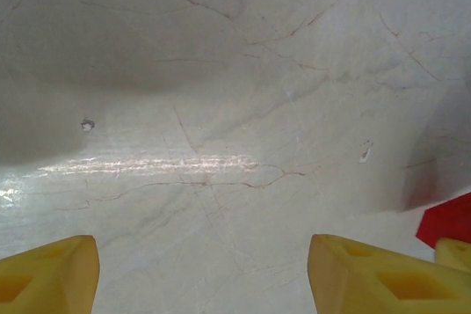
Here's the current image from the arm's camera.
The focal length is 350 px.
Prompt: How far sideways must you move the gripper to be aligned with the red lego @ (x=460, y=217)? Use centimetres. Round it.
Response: 14 centimeters to the right

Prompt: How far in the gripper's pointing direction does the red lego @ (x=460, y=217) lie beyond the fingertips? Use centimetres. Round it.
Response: around 8 centimeters

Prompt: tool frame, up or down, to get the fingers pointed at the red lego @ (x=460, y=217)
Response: down

